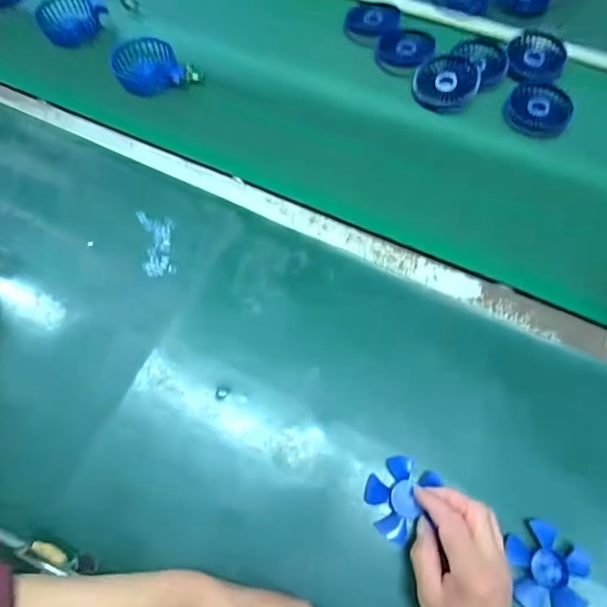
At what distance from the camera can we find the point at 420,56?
618 millimetres

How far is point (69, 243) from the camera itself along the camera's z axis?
1.637 ft

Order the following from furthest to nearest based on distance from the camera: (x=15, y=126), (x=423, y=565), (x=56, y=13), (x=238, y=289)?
(x=56, y=13)
(x=15, y=126)
(x=238, y=289)
(x=423, y=565)

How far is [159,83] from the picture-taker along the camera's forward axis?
23.98 inches

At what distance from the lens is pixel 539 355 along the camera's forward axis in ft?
1.424

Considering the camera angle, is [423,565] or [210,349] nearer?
[423,565]

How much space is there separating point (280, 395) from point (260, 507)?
106 mm

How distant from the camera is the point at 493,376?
444mm

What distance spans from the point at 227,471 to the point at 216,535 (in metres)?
0.054

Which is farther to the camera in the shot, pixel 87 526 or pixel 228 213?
pixel 228 213

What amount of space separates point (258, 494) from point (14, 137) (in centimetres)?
55.1

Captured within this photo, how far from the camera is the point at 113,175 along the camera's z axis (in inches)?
21.06

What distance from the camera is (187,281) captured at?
19.15 inches

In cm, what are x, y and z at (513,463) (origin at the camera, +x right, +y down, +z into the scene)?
(21.1, 16.1, 42.3)

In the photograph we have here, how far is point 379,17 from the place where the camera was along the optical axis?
0.664 m

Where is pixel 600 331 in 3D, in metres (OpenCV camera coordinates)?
(0.321, 0.030, 0.455)

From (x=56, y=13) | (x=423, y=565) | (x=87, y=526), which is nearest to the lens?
(x=423, y=565)

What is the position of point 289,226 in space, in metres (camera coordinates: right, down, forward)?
(-0.017, -0.095, 0.516)

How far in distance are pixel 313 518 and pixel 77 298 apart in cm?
34.7

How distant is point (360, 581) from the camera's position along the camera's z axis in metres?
0.360

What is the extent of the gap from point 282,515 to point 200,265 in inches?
11.01

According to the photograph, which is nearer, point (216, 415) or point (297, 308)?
point (216, 415)

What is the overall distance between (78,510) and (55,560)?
0.042 m
